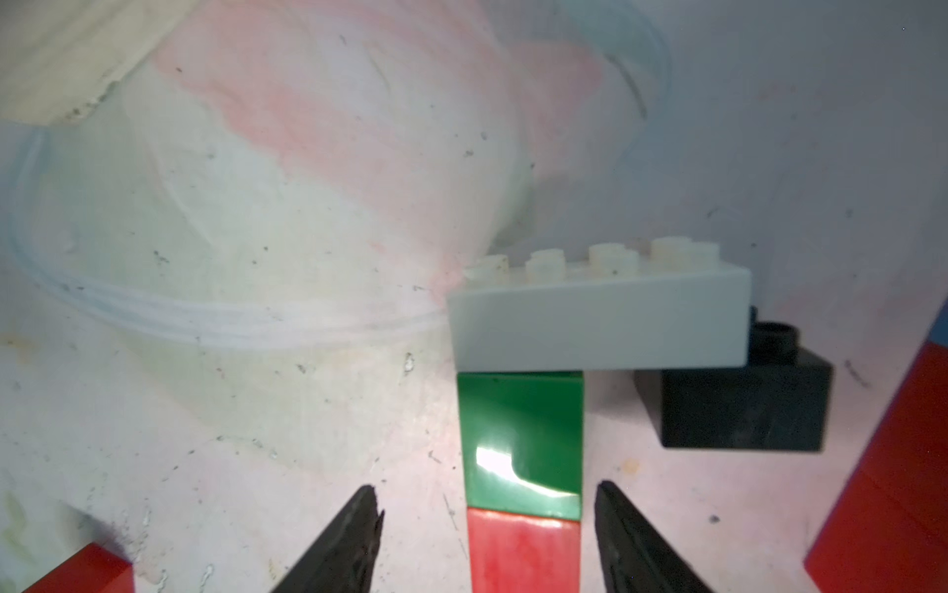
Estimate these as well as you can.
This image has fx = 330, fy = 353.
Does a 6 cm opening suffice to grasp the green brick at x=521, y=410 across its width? Yes
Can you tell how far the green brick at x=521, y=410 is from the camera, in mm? ~82 mm
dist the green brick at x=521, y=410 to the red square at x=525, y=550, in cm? ~3.9 cm
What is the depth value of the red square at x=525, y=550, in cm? ~9.1 cm
